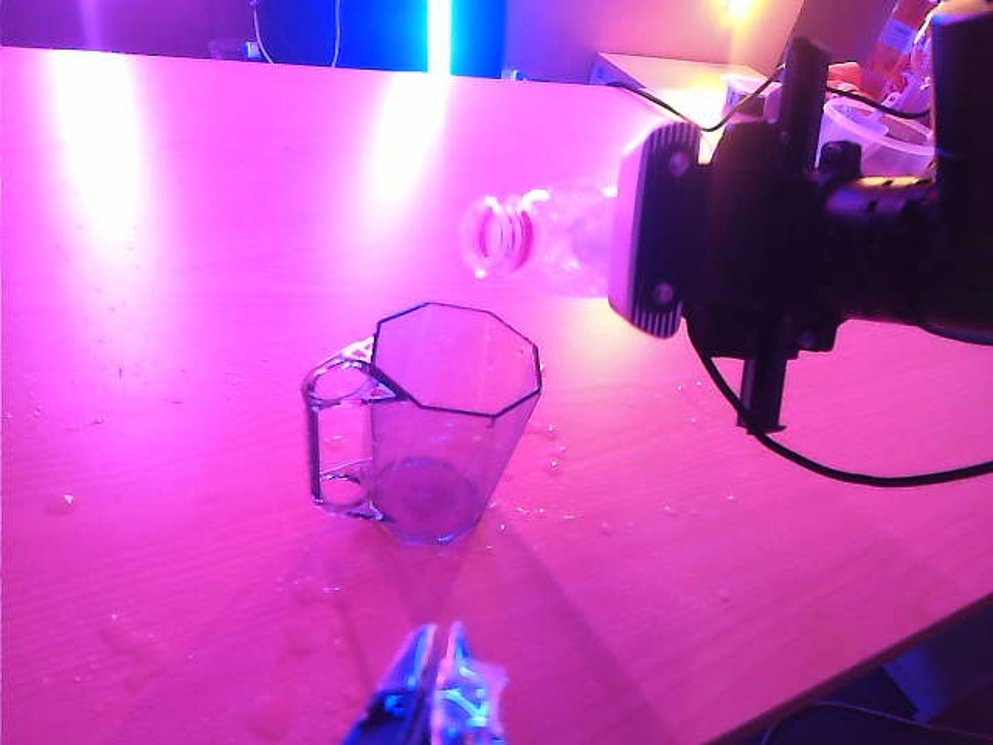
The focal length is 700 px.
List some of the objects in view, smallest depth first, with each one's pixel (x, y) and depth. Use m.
1. clear plastic mug: [376, 365]; 0.303 m
2. clear plastic container: [889, 145]; 0.892 m

